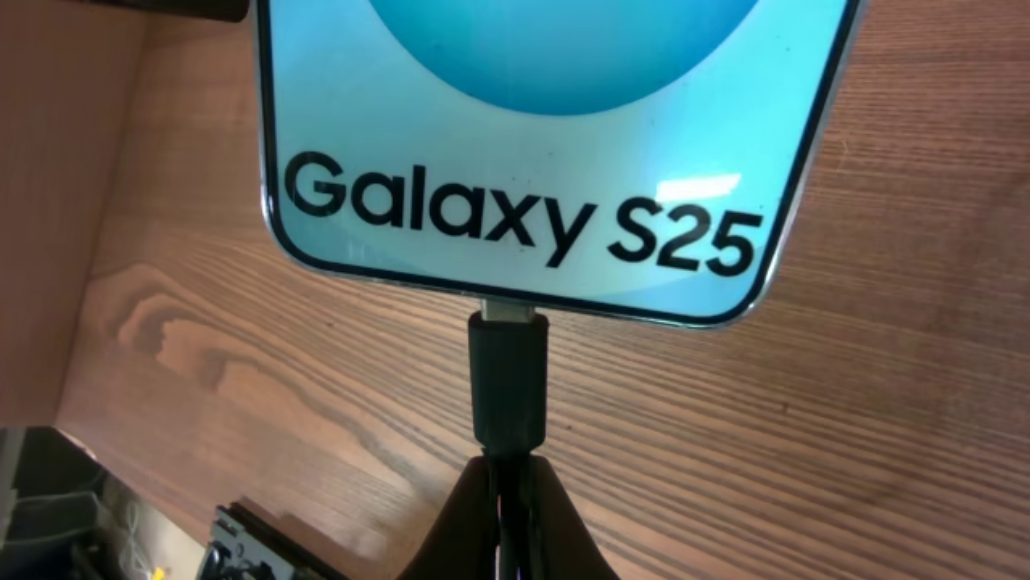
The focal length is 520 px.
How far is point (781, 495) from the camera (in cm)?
26.9
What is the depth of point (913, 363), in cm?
24.9
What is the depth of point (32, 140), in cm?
61.7
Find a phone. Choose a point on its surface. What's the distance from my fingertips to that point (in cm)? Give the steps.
Where the fingertips would meet: at (508, 480), depth ≈ 9.5 cm
Phone: at (538, 152), depth ≈ 6.4 cm
Forward = object depth - fingertip depth = 6.4 - 9.5 = -3.1 cm
Right of the fingertips ≈ 0.4 cm
Down from the fingertips ≈ -5.2 cm
Total distance = √(forward² + right² + down²) = √((-3.1)² + 0.4² + (-5.2)²) = 6.1 cm
